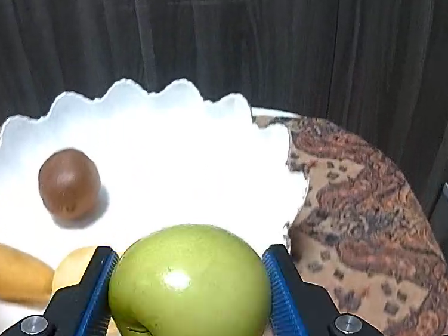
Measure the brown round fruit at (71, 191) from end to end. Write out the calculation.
Real size ≈ 5.8 cm
Edges: (58, 151), (80, 218)
Size in the image = √((80 − 58)² + (218 − 151)²) = 71 px
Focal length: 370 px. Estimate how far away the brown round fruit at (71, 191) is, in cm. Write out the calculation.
Distance = focal length × real size ÷ size in the image = 370 × 5.8 ÷ 71 = 30.2 cm
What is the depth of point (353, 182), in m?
0.325
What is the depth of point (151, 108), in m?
0.365
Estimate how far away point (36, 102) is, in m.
0.796
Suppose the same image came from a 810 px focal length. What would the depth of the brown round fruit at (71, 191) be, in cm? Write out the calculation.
Distance = focal length × real size ÷ size in the image = 810 × 5.8 ÷ 71 = 66.2 cm
